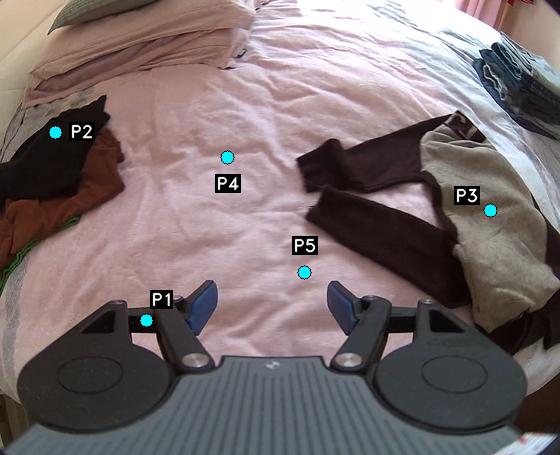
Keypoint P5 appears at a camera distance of 30.0 cm.
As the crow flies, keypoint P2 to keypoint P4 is 41.7 cm.
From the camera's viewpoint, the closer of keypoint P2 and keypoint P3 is keypoint P3.
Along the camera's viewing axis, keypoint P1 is 8.7 cm out.
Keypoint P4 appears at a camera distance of 38.6 cm.
